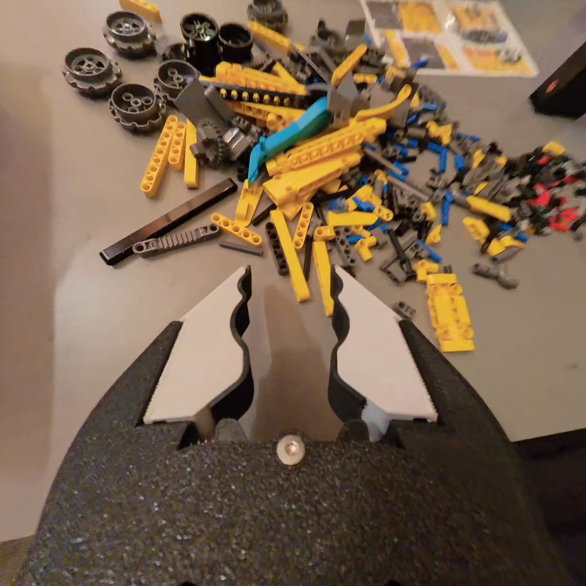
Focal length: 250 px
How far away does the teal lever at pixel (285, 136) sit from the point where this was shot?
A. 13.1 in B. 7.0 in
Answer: B. 7.0 in
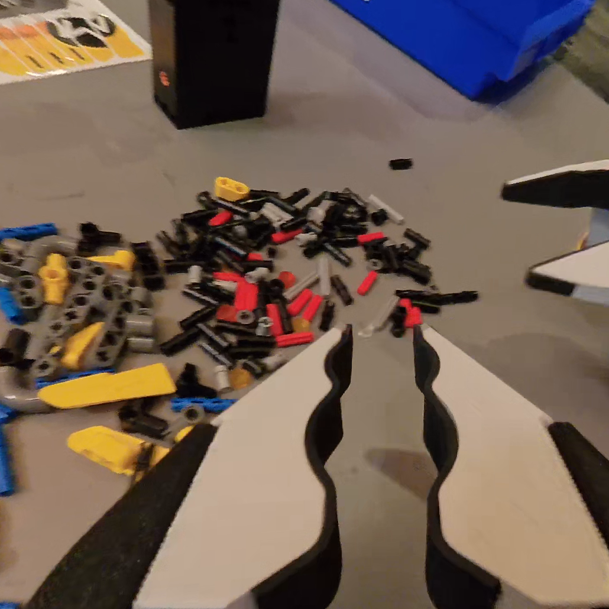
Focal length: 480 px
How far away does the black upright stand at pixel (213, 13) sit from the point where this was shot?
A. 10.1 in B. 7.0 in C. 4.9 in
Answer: A. 10.1 in
